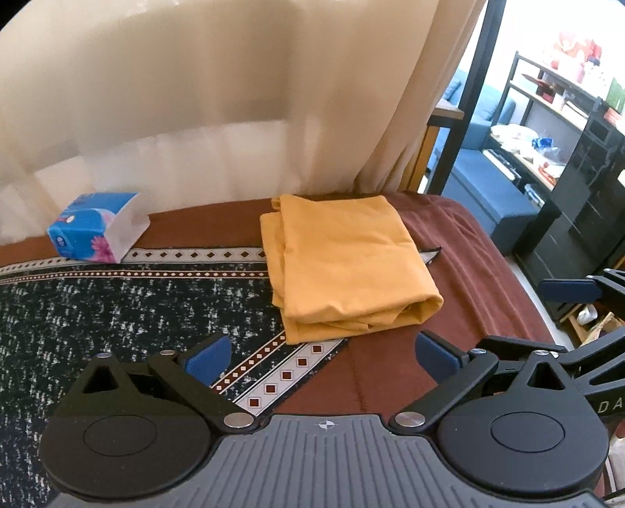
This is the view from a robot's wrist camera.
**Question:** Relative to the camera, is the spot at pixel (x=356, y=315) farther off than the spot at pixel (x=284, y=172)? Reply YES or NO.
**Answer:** NO

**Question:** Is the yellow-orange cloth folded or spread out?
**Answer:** The yellow-orange cloth is folded.

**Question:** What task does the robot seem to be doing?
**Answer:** Folding or handling a cloth

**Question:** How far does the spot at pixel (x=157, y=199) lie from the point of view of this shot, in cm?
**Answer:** Approximately 39.4 centimeters.

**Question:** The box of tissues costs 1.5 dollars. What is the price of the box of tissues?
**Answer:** 1.5 dollars

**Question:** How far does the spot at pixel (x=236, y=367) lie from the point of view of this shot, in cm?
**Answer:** The spot at pixel (x=236, y=367) sits about 26.6 centimeters away.

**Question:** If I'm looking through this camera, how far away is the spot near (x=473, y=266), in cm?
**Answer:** I'd say 39.7 centimeters.

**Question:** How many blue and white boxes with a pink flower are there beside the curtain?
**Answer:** There is one such box.

